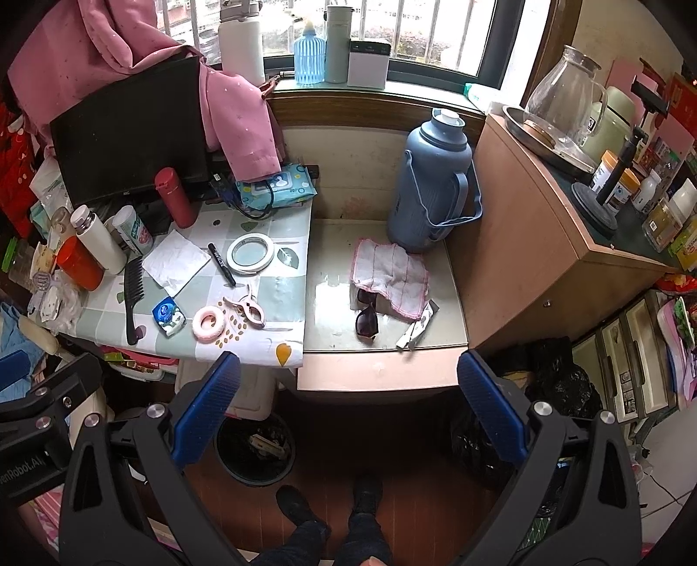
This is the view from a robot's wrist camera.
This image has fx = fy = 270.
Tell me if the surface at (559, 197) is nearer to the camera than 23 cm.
nope
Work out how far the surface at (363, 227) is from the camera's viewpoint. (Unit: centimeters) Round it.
approximately 77 cm
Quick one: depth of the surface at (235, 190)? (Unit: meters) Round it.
approximately 0.57 m
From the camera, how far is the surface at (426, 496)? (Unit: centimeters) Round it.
approximately 83 cm
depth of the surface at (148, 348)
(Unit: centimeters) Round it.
approximately 41 cm
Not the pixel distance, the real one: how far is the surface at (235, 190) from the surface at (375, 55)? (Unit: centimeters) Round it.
approximately 44 cm
